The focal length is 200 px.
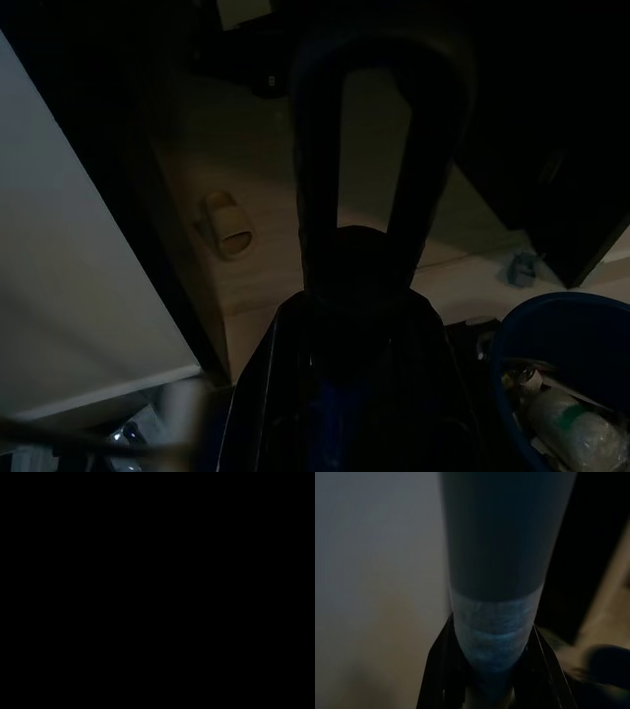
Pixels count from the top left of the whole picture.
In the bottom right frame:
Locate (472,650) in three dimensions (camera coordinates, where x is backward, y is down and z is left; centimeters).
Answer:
(-6.2, 1.9, 0.1)

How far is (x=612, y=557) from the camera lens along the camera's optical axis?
86.4 cm

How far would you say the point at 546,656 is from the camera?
0.215 feet

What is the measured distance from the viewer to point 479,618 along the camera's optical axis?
5.5 cm

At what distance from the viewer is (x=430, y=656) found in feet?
0.22

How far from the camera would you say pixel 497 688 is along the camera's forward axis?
0.231 feet

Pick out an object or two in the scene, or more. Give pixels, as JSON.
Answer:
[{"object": "pale broom handle", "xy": [498, 566]}]

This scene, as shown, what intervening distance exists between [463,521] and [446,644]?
4.0 cm

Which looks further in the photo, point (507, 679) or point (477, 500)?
point (507, 679)

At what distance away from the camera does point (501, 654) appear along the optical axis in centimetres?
6.1

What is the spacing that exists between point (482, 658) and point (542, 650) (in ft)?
0.07

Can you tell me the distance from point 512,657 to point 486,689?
18 mm

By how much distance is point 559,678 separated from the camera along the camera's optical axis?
0.203ft

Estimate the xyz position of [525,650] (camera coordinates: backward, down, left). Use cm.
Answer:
(-6.7, 2.1, -1.7)

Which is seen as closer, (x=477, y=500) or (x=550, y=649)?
(x=477, y=500)

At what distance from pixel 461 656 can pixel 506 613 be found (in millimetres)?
23

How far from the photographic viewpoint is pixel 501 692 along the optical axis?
73 mm
